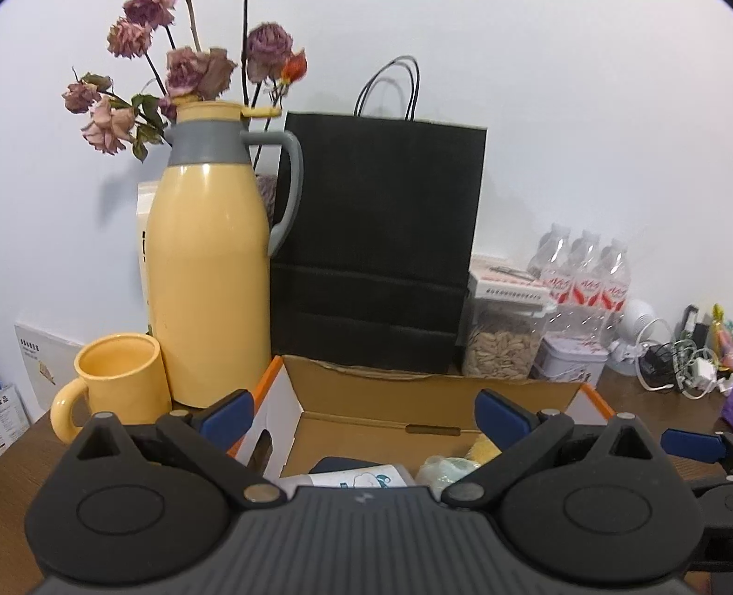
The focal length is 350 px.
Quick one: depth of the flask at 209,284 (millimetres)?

301 millimetres

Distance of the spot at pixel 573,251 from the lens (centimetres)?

49.7 centimetres

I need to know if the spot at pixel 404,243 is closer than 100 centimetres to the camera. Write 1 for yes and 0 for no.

1

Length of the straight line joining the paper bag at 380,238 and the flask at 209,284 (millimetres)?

214 millimetres

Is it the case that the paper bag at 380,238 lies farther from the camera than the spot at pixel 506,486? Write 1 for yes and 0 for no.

1

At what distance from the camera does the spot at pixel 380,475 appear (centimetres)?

19.5 centimetres

